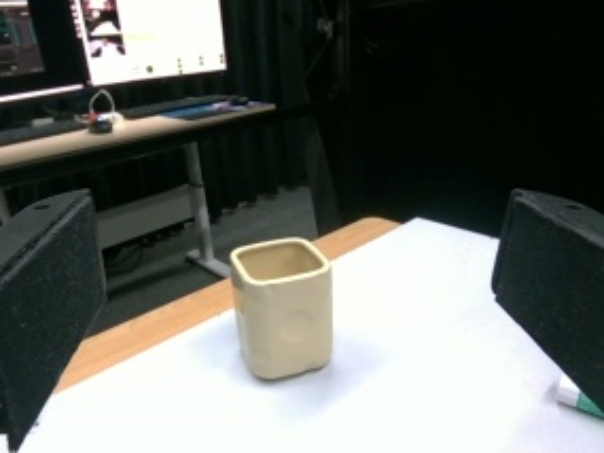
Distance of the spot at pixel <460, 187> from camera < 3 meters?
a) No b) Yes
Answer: b
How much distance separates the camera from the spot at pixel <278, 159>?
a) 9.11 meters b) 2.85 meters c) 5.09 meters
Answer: b
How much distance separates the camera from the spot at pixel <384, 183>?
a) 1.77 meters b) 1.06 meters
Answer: a
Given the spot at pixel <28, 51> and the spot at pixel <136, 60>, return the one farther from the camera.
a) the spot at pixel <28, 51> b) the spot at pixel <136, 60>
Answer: b
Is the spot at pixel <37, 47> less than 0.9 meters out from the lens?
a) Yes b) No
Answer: b
